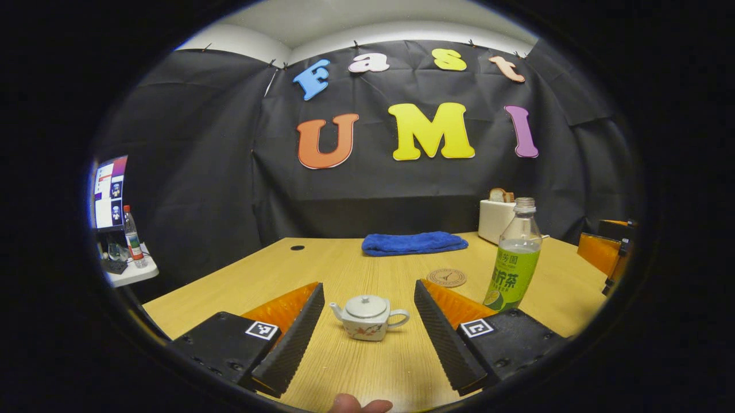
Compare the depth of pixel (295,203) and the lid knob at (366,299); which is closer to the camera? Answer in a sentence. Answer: The lid knob at (366,299) is nearer the lens.
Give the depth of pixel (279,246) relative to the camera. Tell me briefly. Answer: Maybe 0.633 meters.
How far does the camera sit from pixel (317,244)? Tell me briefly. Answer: About 0.677 meters from the camera.
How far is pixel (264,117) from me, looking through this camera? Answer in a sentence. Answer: That's 0.777 meters.
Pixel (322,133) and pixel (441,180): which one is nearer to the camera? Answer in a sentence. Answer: Pixel (441,180) is closer to the camera.
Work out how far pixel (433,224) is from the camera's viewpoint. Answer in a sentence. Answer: That's 0.680 meters.
